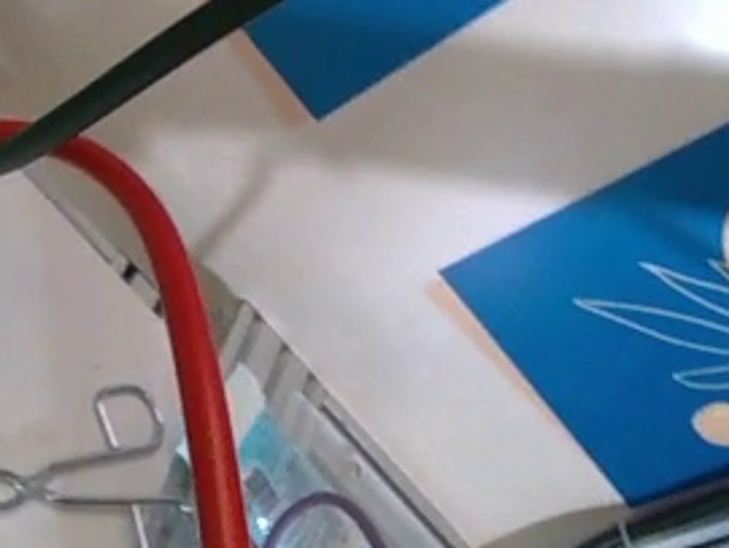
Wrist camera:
Let me know the depth of point column 606, row 422.
A) 1450 mm B) 1027 mm C) 727 mm
Answer:
C)
Say which is more distant from the camera: point column 209, row 255 or point column 716, row 103.
A) point column 209, row 255 B) point column 716, row 103
Answer:
A)
Please tell me the depth of point column 90, row 525 as seen from the camera.
A) 522 mm B) 359 mm
Answer:
A)
Compared with point column 344, row 20, is point column 568, row 506 closer to the camera?
A) No B) Yes
Answer:
A)
How far does the camera sit from point column 109, row 400?
A) 570 mm B) 324 mm C) 184 mm
Answer:
A)
Distance, point column 90, row 525 to point column 606, row 422?
A) 1379 mm B) 359 mm C) 704 mm
Answer:
B)
How far off is point column 109, row 400 from point column 568, row 506?
A) 1330 mm B) 360 mm C) 557 mm D) 860 mm
Answer:
B)
